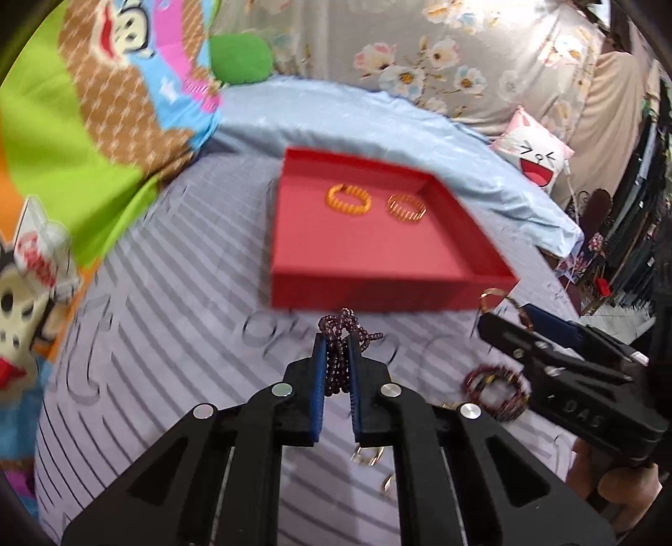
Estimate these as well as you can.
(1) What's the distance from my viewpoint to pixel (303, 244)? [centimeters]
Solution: About 26.0 cm.
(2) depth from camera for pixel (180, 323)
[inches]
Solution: About 6.7 in.
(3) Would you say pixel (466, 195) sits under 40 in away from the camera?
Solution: Yes.
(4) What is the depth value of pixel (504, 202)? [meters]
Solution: About 0.547 m.
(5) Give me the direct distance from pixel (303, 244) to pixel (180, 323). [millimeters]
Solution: About 141 mm.
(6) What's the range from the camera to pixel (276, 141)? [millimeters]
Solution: About 444 mm.
